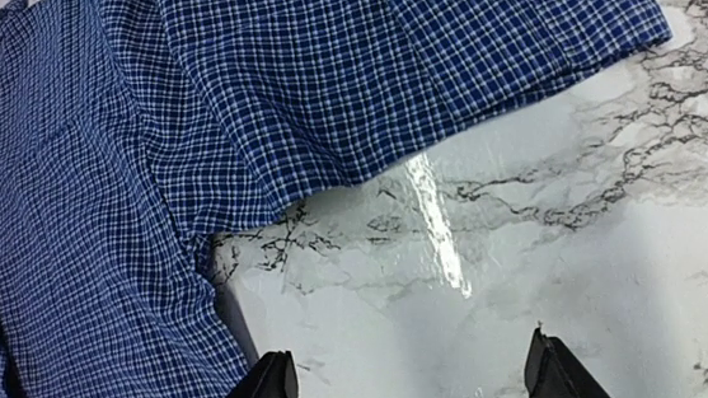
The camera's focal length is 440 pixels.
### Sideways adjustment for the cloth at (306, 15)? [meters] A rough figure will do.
Left by 0.04 m.

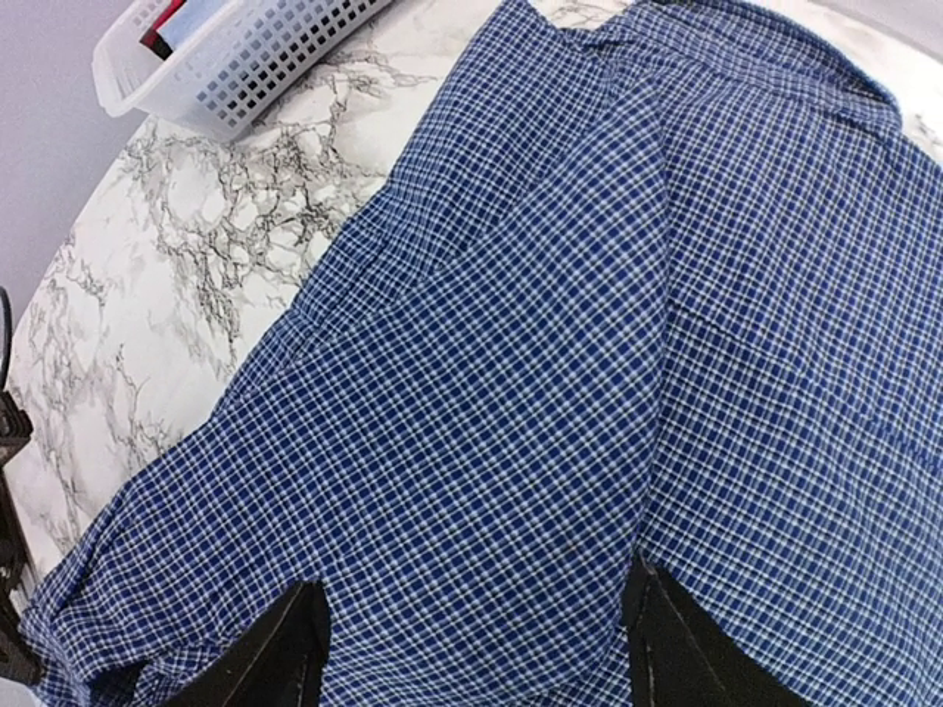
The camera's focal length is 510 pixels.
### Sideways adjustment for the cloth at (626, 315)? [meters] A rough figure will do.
Right by 0.07 m.

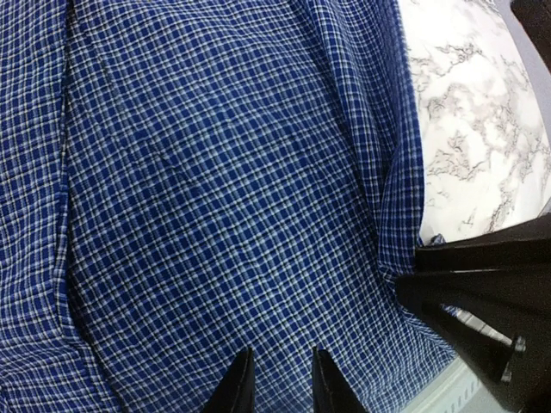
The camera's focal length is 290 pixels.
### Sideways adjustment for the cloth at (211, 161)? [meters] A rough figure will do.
Left by 0.03 m.

